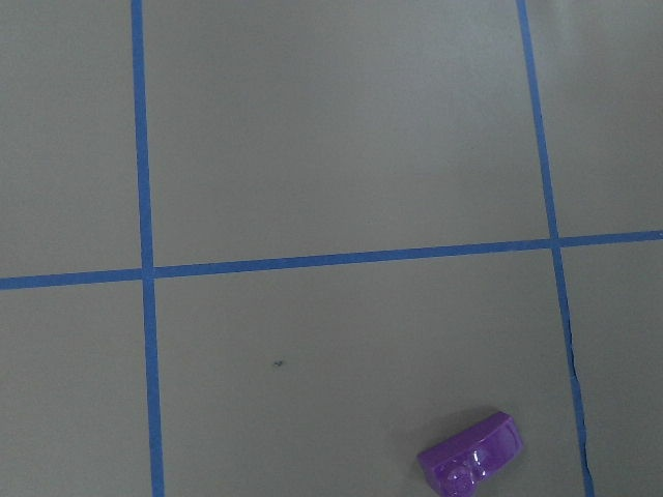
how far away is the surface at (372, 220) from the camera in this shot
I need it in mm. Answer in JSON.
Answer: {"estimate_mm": 466}
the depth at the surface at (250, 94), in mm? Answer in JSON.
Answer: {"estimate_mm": 460}
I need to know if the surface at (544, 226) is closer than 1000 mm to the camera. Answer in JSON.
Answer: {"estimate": true}
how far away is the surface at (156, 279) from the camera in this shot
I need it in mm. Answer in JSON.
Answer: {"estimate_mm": 426}
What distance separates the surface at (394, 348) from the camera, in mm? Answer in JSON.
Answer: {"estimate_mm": 455}
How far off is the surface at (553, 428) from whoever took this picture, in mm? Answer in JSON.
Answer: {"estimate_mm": 473}
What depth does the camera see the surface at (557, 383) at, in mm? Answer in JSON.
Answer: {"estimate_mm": 479}
